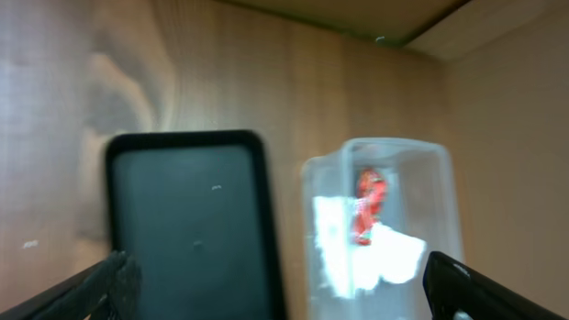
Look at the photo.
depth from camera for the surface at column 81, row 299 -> Somewhere near 6.9 centimetres.
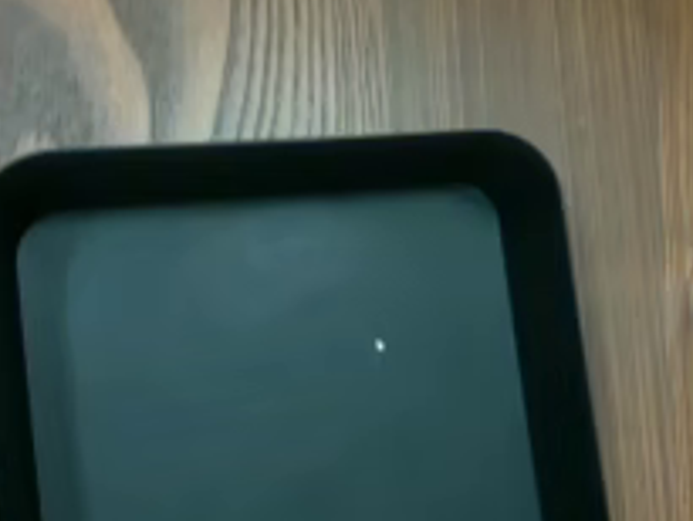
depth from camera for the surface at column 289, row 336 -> Somewhere near 39.0 centimetres.
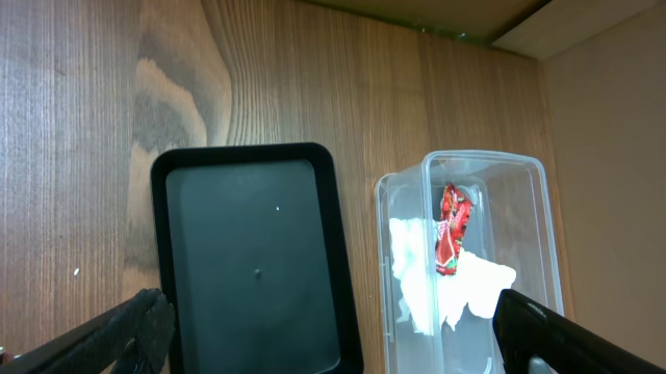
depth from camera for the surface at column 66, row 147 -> Somewhere near 32.4 centimetres.
